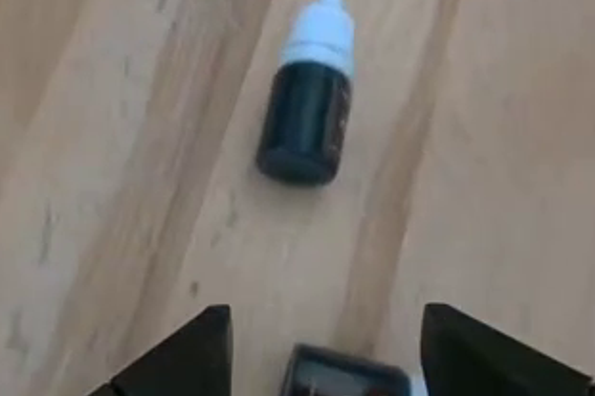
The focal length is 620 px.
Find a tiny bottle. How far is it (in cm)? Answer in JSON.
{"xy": [310, 87], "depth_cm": 14.0}
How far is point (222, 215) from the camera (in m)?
0.14
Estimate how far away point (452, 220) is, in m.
0.14
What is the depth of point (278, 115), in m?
0.14
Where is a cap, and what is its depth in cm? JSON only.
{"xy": [320, 44], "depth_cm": 14.5}
